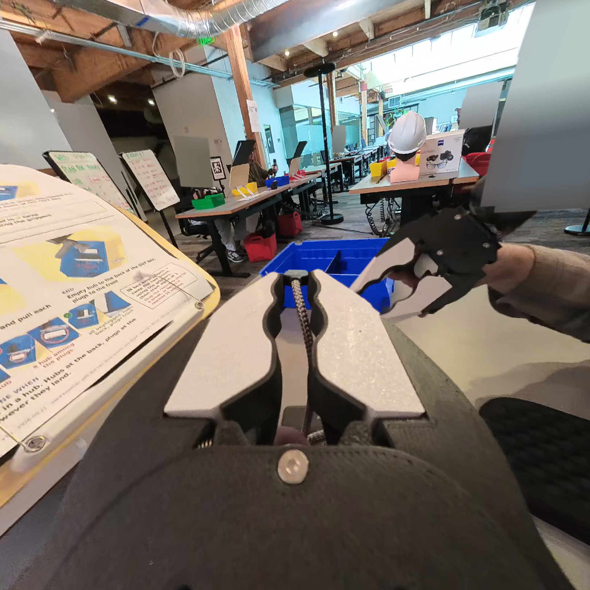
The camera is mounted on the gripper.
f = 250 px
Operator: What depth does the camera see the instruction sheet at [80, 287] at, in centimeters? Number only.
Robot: 28.3
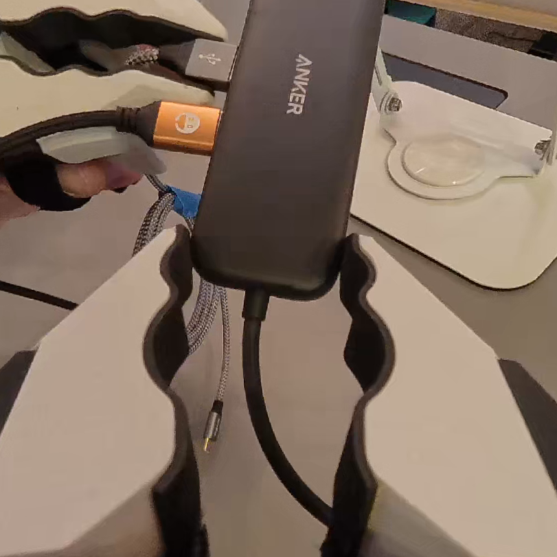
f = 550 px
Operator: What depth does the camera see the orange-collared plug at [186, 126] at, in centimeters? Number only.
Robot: 16.4
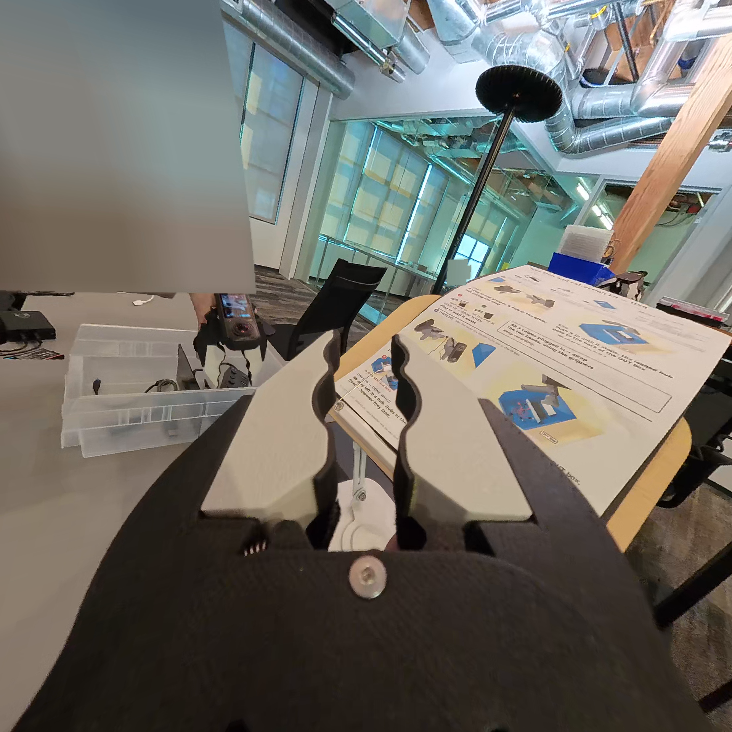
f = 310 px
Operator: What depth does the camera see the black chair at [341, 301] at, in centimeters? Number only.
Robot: 139.5
